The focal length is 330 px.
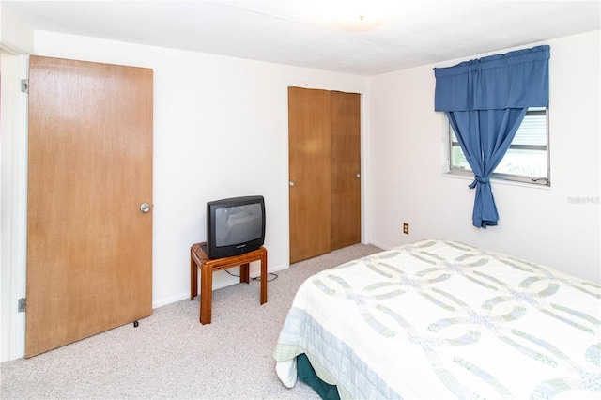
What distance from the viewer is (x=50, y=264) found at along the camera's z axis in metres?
2.26

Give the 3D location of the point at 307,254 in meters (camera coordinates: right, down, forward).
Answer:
(0.08, 0.66, 4.02)

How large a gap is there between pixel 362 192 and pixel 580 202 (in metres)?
2.33

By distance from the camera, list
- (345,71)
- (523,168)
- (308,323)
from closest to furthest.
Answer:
(308,323)
(523,168)
(345,71)

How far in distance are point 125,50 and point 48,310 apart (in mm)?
1978

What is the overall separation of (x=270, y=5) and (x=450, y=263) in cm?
192

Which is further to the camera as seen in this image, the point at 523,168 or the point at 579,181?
the point at 523,168

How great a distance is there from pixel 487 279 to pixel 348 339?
0.96 meters

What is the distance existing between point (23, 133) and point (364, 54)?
271cm

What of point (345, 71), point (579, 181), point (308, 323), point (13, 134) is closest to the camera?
point (308, 323)

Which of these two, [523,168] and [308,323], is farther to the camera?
[523,168]

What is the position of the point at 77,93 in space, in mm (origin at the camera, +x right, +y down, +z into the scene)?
(-1521, -727, 2279)

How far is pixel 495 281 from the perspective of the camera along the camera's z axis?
1.89m

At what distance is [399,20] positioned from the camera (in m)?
2.15

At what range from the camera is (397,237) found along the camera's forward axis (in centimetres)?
414

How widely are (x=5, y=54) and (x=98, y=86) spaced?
0.50m

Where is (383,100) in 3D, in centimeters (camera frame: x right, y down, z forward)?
(102, -122, 409)

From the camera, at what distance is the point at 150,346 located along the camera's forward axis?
7.70 ft

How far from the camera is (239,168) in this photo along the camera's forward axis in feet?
10.8

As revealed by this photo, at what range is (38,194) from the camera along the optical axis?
2.19 meters

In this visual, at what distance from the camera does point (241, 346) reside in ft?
7.68

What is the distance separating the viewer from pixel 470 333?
4.57ft

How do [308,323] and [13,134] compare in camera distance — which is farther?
[13,134]
